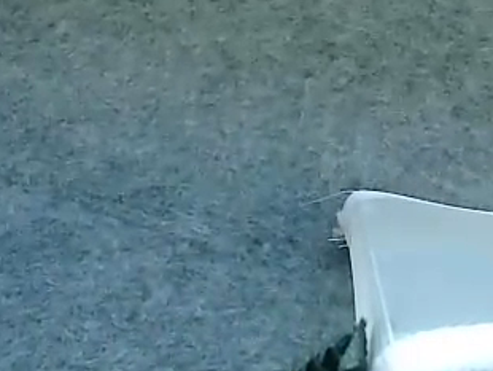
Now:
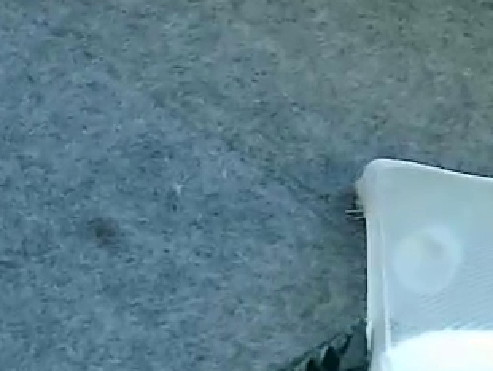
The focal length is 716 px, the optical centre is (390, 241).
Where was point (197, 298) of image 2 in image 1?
[22, 336]
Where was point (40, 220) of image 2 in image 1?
out of view
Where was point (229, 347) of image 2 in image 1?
out of view
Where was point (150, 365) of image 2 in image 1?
out of view
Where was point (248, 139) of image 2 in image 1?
[29, 168]
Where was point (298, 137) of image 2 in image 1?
[79, 151]
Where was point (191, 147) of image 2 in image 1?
out of view
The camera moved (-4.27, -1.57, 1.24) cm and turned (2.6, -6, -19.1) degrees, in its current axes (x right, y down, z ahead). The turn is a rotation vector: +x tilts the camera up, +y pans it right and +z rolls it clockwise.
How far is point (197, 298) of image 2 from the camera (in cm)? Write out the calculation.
Match in image 1: (22, 336)
Lens distortion: small
With the camera's turn undone = (22, 336) rotated by (-2.6, 6, 19.1) degrees = (95, 255)
Disparity in x = 95 − 197 = -102 px
Pixels from centre = 95 − 390 = -295 px
Depth = (focal length × move right − pixels from centre × move ahead) / disparity = (716 × (-4.27) − (-295) × 1.24) / (-102) = (-3057.32 − (-365.8)) / (-102) = -2691.52 / (-102) = 26.4 cm
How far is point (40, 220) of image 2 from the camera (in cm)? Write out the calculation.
Match in image 1: out of view, so can't triangulate
Depth ≈ 27.3 cm
